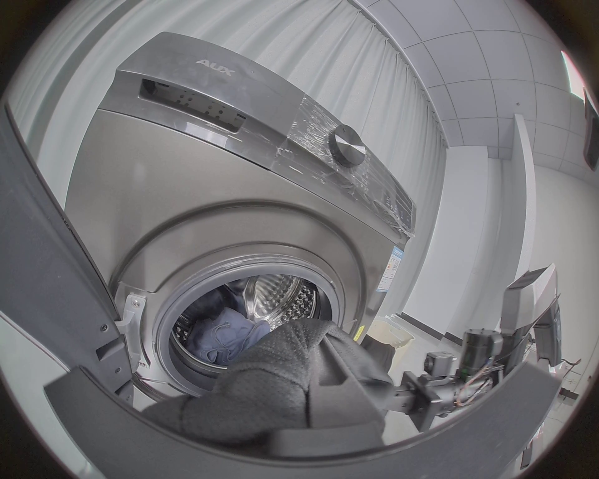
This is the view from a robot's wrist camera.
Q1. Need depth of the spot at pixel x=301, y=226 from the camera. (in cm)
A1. 21.4 cm, roughly.

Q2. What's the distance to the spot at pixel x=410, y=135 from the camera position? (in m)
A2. Roughly 1.236 m.

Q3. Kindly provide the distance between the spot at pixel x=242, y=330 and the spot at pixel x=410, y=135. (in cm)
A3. Around 198.5 cm.

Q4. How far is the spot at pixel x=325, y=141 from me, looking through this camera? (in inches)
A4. Around 7.3 in.

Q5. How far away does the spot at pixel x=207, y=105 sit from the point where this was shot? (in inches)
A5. Roughly 4.5 in.

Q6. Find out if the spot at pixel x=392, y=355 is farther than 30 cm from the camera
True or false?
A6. True

